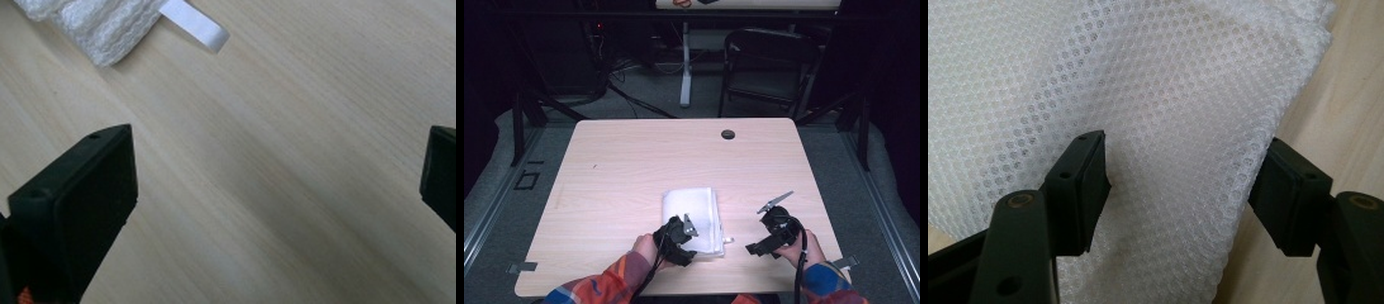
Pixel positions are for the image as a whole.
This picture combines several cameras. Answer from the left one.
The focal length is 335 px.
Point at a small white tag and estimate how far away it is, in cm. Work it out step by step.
Pixel: (195, 25)
Edge pixels: (188, 32), (202, 13)
Span in the image = √((202 - 188)² + (32 - 13)²) = 24 px
Physical span ≈ 1.1 cm
Depth = focal length × physical span / span in the image = 335 × 1.1 / 24 = 15.4 cm
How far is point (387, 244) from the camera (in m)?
0.13
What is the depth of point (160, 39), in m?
0.15
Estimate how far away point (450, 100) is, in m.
0.13
